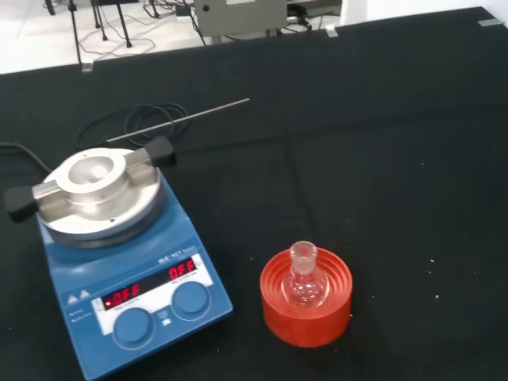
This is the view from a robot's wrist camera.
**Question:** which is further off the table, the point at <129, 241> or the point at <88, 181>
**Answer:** Of the point at <129, 241> and the point at <88, 181>, the point at <88, 181> is higher.

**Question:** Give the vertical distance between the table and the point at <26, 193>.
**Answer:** Relative to the table, the height of the point at <26, 193> is 11.1 centimetres.

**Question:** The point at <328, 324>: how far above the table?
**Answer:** Relative to the table, the height of the point at <328, 324> is 3.2 centimetres.

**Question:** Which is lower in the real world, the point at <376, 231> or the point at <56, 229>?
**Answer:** The one that's lower is the point at <376, 231>.

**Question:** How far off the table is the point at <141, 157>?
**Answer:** Relative to the table, the height of the point at <141, 157> is 11.3 centimetres.

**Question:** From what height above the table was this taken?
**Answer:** The camera is 46.3 centimetres above the table.

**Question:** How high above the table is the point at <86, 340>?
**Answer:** The point at <86, 340> is 3.6 centimetres above the table.

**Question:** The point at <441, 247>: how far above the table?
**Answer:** Measured up from the table, the point at <441, 247> is at 0.0 centimetres.

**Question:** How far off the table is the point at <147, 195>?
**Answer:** Relative to the table, the height of the point at <147, 195> is 8.8 centimetres.

